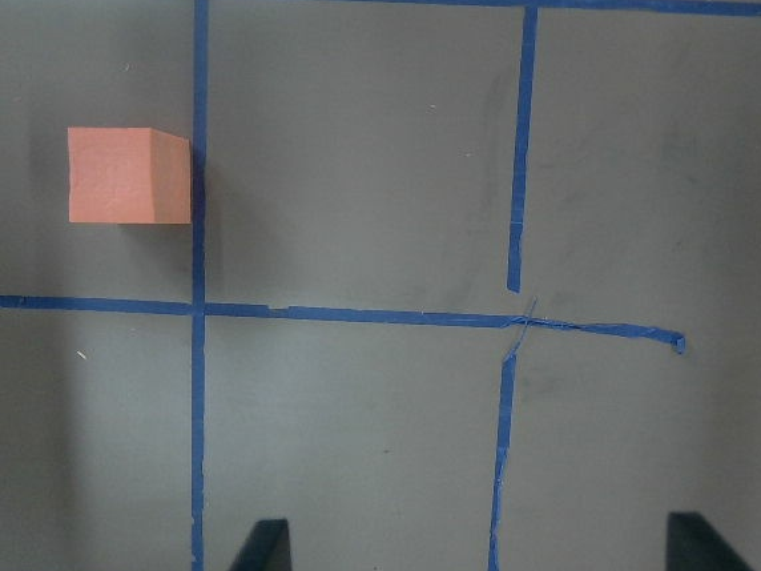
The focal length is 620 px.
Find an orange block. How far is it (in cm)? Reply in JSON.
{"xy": [128, 172], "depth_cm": 41.1}
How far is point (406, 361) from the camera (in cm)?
48.3
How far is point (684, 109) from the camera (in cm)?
45.8
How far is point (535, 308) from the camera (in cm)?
47.7
